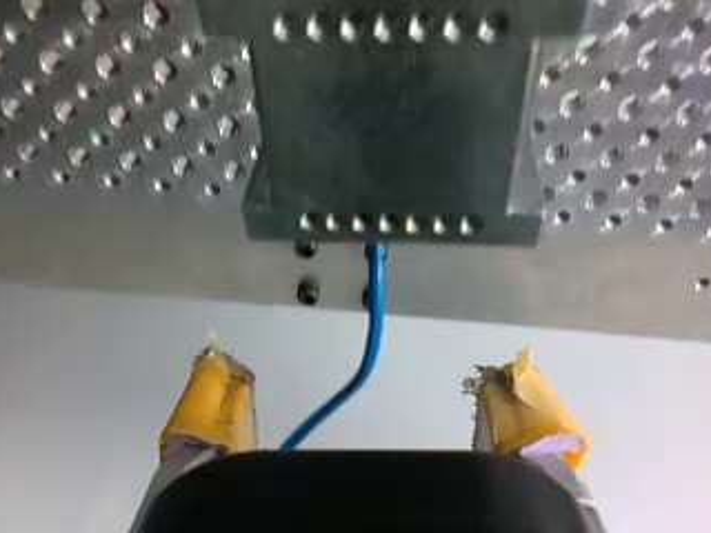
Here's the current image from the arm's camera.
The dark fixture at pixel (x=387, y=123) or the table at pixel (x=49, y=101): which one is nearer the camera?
dark fixture
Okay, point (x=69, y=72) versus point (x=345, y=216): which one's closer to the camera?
point (x=345, y=216)
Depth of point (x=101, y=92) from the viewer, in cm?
24.3
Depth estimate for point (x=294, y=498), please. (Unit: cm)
7.7
